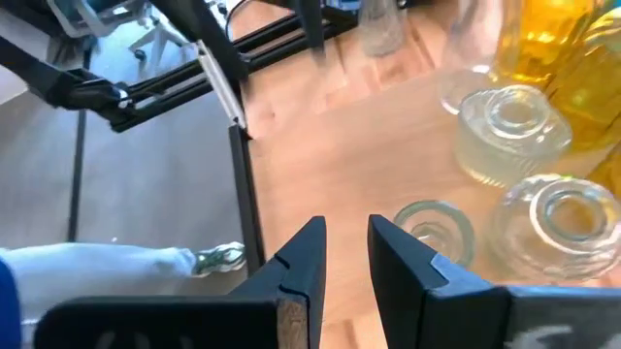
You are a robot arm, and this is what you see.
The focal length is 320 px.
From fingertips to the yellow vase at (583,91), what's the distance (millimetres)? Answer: 203
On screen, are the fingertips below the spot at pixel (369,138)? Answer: yes
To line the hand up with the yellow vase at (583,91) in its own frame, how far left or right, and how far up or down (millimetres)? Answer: right 164 / up 35
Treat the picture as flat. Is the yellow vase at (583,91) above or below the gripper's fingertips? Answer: above
